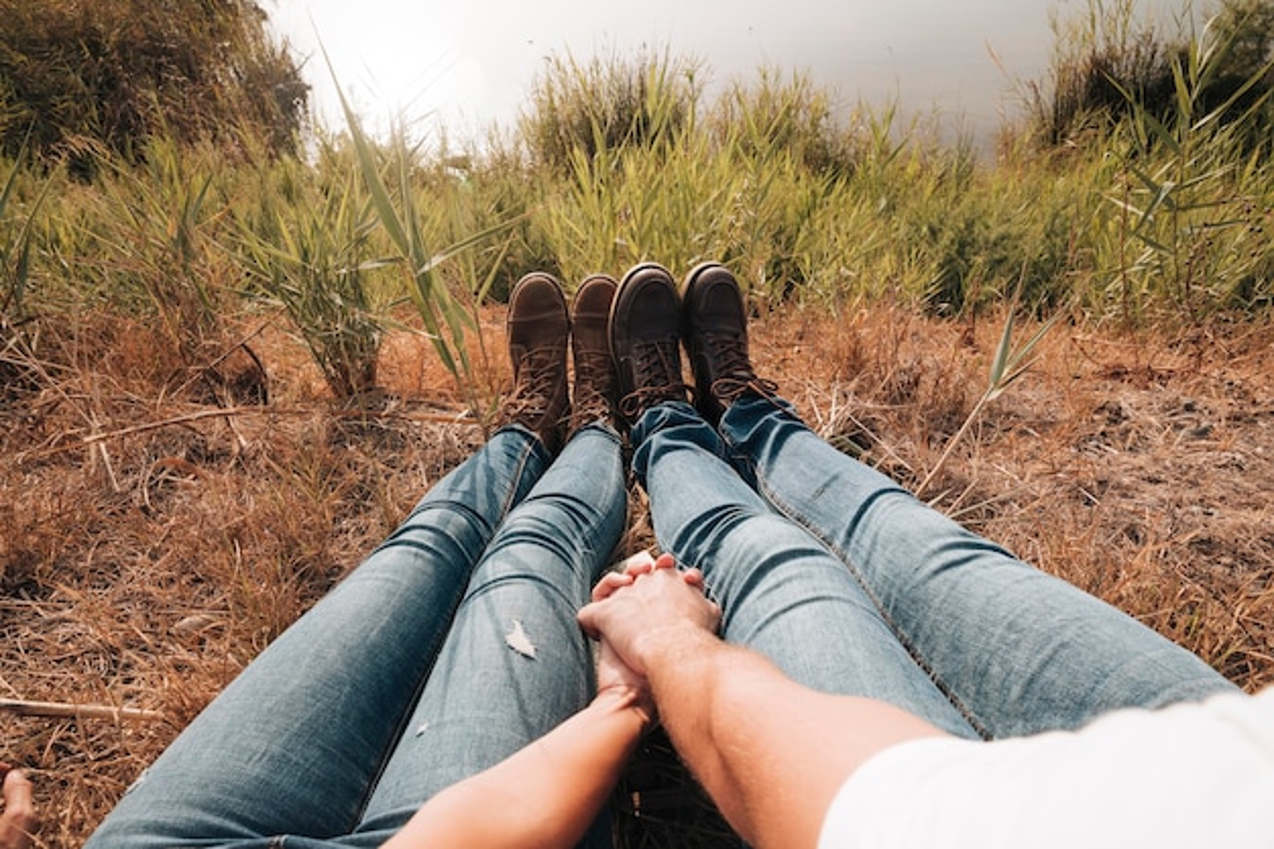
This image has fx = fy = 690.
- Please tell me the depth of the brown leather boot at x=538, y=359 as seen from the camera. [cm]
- 96.8 centimeters
